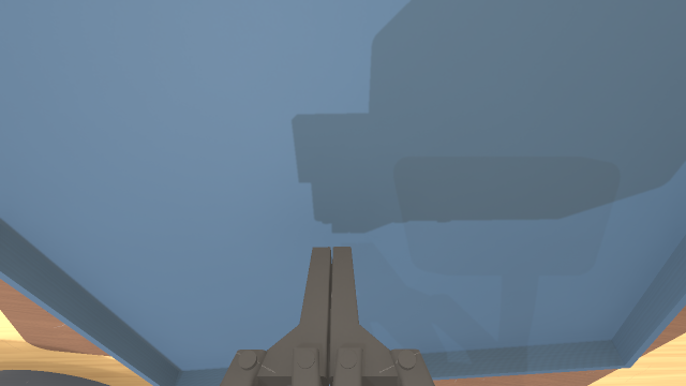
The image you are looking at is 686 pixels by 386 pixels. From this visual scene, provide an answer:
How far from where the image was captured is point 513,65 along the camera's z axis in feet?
0.313

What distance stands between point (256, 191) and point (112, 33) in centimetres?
6.1

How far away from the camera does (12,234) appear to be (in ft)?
0.467

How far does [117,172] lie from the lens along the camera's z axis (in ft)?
0.396

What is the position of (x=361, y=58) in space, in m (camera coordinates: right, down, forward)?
(0.005, -0.036, 0.094)

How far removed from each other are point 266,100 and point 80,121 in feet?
0.189

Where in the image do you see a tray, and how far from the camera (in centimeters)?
[360, 140], 11.2 centimeters

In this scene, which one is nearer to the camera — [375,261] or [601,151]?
[601,151]

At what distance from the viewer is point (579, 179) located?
12.2 centimetres

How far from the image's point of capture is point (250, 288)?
16.8 cm

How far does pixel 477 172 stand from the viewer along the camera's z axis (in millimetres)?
120

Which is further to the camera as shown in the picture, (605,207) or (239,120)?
(605,207)

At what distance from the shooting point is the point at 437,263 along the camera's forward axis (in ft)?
0.504

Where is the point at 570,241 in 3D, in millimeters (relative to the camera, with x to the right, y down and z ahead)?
(92, 20, 144)

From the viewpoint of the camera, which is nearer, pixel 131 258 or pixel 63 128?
pixel 63 128

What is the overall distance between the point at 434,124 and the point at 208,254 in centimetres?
10.6

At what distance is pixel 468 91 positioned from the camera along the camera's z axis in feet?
0.329

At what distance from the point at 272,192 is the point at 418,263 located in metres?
0.071
